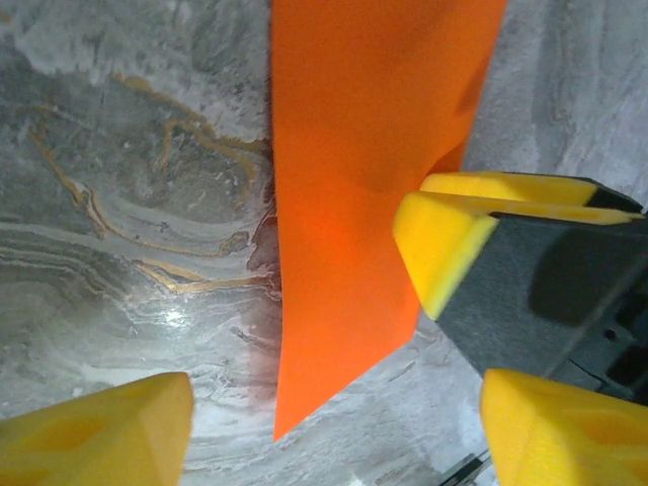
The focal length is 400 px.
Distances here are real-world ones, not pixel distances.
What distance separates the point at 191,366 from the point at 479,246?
9.4cm

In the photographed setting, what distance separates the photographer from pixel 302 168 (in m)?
0.120

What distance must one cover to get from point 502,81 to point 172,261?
156 mm

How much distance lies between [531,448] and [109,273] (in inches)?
3.85

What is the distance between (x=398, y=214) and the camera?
0.446 ft

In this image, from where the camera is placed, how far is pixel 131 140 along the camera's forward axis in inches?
3.40

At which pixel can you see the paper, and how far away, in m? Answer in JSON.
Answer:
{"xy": [354, 152], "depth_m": 0.130}

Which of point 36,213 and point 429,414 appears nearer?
point 36,213

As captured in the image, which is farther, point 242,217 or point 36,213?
point 242,217

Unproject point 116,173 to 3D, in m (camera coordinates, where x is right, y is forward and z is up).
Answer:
(-0.047, 0.087, 0.016)

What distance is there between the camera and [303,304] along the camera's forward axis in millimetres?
146

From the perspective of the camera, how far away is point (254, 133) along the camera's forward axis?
0.105 metres

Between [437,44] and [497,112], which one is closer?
[437,44]

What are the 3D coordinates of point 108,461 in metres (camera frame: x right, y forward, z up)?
(-0.034, 0.061, -0.034)

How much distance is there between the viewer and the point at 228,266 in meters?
0.119

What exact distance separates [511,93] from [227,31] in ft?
0.472

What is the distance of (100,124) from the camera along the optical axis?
0.267 feet

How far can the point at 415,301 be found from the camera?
0.660 feet
